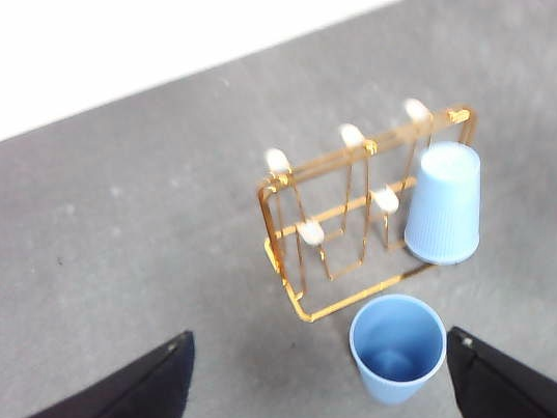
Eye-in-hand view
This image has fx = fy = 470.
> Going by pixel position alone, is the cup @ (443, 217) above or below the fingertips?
The cup @ (443, 217) appears above the fingertips in the frame.
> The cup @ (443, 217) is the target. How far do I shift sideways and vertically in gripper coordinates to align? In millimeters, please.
It's 125 mm to the right and 66 mm down.
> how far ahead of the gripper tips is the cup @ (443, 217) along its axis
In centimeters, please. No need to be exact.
Around 35 cm forward.
